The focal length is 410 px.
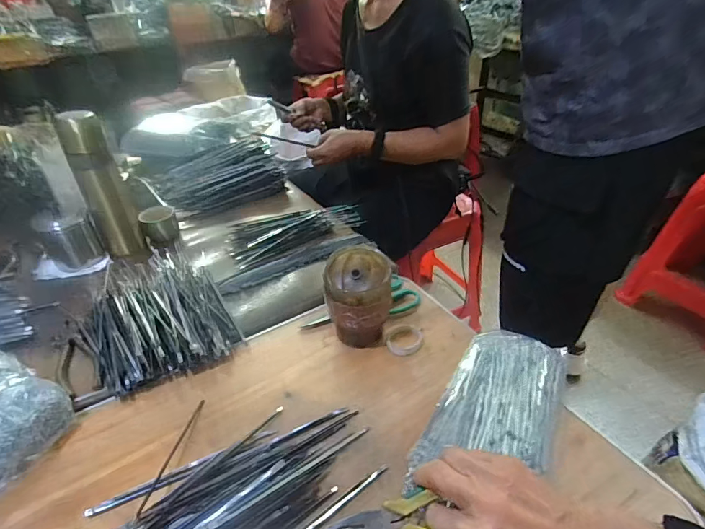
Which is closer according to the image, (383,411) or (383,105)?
(383,411)

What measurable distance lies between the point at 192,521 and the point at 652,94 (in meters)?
0.733

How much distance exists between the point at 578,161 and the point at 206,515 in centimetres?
67.0

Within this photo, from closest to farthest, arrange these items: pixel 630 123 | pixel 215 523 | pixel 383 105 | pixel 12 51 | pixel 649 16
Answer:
pixel 215 523 → pixel 649 16 → pixel 630 123 → pixel 383 105 → pixel 12 51

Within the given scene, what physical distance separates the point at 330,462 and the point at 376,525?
0.411 ft

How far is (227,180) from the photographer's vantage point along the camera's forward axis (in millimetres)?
879

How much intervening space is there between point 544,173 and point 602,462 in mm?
449

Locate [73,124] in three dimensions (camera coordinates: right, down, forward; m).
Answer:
(-0.419, -0.209, 0.623)

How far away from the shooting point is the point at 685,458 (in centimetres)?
44.3

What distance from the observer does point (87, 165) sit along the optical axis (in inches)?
25.87

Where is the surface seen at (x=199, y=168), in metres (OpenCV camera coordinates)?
(-0.343, -0.213, 0.921)

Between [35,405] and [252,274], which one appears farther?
[252,274]

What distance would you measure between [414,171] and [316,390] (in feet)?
1.982

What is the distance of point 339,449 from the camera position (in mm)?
428

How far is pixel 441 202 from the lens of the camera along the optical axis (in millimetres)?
1051

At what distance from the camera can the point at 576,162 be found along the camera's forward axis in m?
0.625

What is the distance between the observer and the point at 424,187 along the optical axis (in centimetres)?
98.2

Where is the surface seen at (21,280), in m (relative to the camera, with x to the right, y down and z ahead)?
(-0.539, 0.027, 0.663)

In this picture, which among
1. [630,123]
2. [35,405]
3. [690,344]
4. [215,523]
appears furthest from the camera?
[690,344]

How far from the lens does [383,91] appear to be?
0.946m

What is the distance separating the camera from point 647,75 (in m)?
0.537

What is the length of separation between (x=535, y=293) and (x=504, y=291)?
3.97 inches

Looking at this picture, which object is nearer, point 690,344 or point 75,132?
point 75,132
